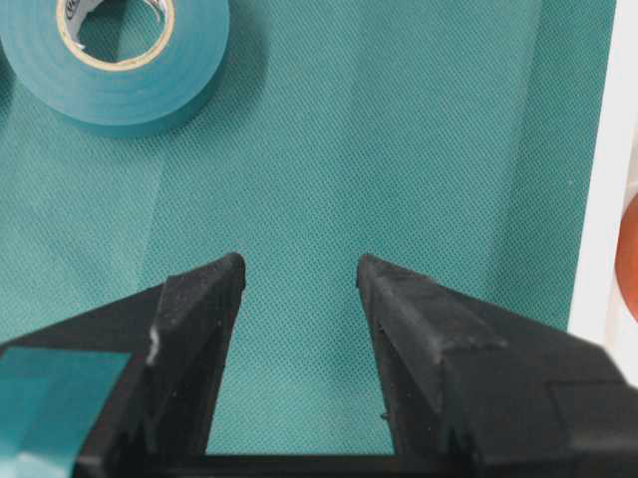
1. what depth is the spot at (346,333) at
22.6 centimetres
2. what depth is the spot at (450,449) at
9.4 centimetres
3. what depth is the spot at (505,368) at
8.4 centimetres
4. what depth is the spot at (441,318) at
10.4 centimetres
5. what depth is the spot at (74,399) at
7.9 centimetres
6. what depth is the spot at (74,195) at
22.0 centimetres
